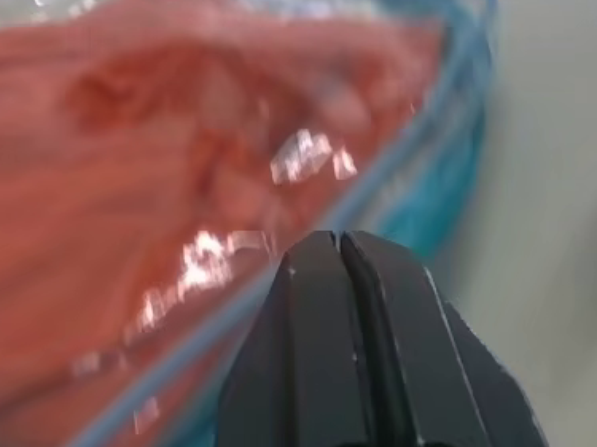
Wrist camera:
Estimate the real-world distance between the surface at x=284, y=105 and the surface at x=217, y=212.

roughly 4.1 cm

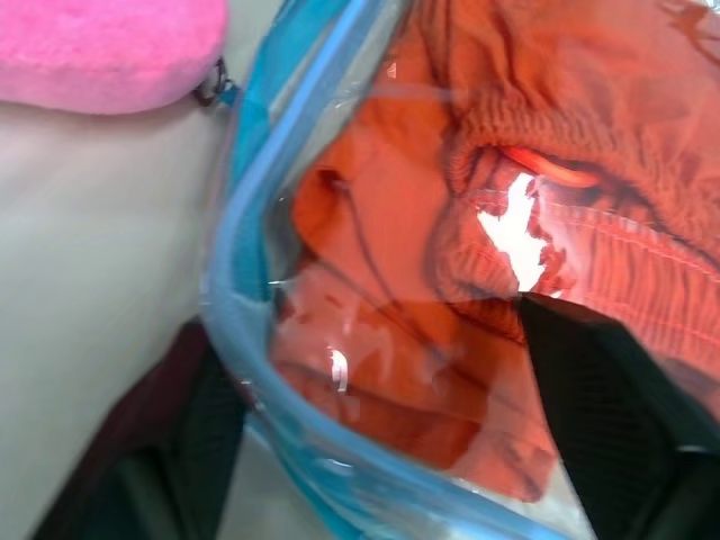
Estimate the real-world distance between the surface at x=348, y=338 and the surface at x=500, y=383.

roughly 3.6 cm

